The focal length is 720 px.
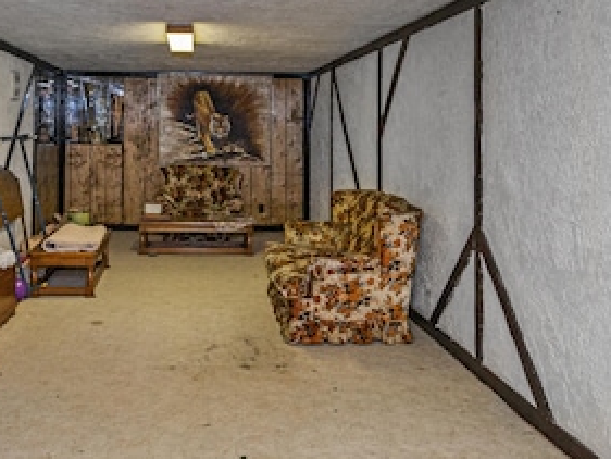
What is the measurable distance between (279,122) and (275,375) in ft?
20.8

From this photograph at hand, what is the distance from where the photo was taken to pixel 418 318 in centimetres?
561

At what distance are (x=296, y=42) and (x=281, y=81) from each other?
366 centimetres

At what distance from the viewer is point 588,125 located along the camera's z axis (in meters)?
3.30

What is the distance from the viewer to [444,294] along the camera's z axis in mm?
5068

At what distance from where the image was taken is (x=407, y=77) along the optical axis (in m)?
5.87

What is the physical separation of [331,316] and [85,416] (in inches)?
76.8

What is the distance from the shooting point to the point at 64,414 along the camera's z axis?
3608mm

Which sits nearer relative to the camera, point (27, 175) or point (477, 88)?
point (477, 88)

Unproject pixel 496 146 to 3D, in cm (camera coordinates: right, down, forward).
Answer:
(107, -48, 425)

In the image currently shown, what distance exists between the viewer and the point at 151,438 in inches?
133

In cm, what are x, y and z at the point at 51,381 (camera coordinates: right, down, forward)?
(-150, 89, 408)

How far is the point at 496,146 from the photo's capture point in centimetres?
425

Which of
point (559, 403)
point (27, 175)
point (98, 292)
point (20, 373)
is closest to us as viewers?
point (559, 403)

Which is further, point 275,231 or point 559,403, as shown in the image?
point 275,231

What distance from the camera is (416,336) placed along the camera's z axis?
17.6 feet

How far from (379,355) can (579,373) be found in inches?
65.4

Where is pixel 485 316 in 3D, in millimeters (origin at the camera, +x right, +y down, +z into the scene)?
(1042, 510, 4423)

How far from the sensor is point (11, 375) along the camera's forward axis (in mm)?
4146

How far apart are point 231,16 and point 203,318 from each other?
232 cm

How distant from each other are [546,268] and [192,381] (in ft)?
6.67

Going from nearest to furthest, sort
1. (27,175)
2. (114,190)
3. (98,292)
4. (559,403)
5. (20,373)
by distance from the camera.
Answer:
(559,403) < (20,373) < (98,292) < (27,175) < (114,190)

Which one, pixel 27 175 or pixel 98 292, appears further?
pixel 27 175
